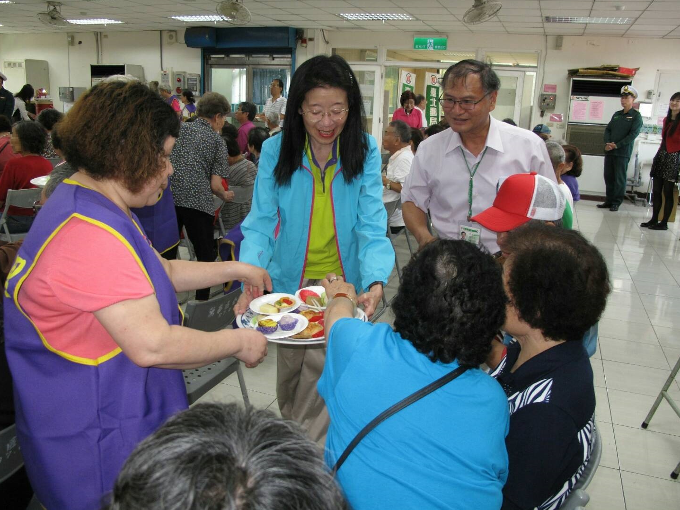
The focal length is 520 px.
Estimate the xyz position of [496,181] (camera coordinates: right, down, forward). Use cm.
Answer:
(69, -32, 229)

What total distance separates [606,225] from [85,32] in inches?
542

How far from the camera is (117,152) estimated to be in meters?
1.12

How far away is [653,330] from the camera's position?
425 cm

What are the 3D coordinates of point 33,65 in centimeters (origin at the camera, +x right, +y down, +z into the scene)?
(-862, -532, 1459)

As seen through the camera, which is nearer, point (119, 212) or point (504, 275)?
point (119, 212)

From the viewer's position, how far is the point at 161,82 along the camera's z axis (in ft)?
43.2

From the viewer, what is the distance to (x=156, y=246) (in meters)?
3.47

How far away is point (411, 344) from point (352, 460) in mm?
258

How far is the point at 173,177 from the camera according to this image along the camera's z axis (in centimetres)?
390

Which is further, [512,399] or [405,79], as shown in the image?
[405,79]

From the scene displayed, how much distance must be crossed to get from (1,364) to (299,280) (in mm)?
1047

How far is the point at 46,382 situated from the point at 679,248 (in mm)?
7725

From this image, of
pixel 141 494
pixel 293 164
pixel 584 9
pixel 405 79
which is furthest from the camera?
pixel 405 79

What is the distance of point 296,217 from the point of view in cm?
198

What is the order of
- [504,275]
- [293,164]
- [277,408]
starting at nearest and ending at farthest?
[504,275] < [293,164] < [277,408]

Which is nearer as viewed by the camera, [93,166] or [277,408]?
[93,166]

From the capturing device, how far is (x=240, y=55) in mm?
12532

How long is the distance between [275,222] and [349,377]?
1.07 meters

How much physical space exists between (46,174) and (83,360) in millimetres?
4475

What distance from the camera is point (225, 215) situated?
16.0 ft

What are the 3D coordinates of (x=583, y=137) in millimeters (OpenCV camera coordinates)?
(5008, -2417, 10722)

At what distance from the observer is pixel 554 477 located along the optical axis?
3.66 ft
